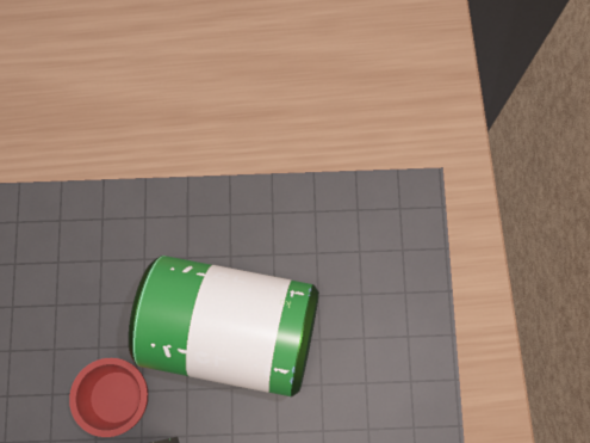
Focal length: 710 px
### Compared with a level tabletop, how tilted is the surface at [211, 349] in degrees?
30

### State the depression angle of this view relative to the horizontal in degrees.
75

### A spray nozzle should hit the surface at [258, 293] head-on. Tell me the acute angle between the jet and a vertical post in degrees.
34

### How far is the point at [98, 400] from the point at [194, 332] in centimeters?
11.2

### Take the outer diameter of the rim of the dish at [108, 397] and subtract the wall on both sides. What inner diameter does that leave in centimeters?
4.3

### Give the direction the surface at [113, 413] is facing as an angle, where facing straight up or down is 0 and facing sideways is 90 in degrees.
0

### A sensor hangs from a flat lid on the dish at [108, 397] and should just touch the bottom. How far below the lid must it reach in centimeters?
1.8

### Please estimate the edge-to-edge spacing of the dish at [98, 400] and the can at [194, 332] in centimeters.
0.8

